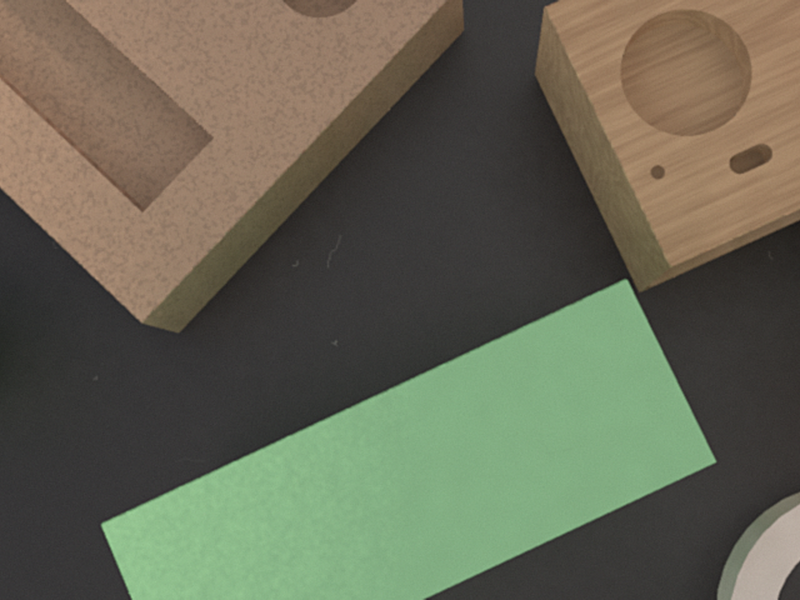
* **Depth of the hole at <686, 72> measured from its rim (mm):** 15
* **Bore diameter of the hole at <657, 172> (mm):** 5
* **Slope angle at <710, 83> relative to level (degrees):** 0
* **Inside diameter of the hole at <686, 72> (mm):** 47
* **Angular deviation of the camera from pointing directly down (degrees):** 8
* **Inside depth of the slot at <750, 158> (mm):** 12
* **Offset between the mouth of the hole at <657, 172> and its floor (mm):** 4
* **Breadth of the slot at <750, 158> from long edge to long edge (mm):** 8
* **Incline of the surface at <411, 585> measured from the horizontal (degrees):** 0
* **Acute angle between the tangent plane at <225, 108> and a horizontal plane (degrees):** 0
